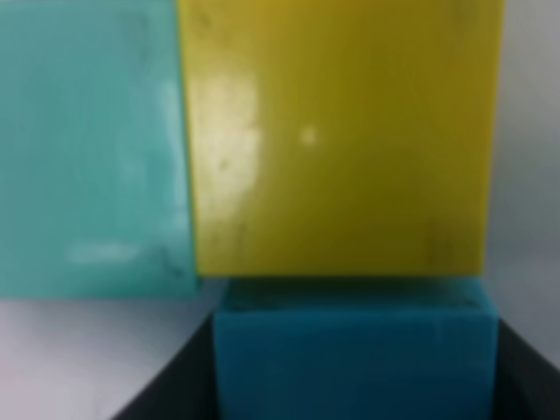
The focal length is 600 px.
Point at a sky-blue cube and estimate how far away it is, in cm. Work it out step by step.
Pixel: (355, 350)
Opposite edges: (214, 348), (496, 348)
Apparent size = 496 - 214 = 282 px
Physical size ~ 4.2 cm
Depth = focal length * physical size / apparent size = 600 * 4.2 / 282 = 8.9 cm
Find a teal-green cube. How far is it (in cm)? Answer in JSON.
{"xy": [95, 141], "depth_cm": 8.3}
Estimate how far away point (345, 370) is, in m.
0.09
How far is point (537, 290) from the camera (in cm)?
12.6
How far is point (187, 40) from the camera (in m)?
0.08
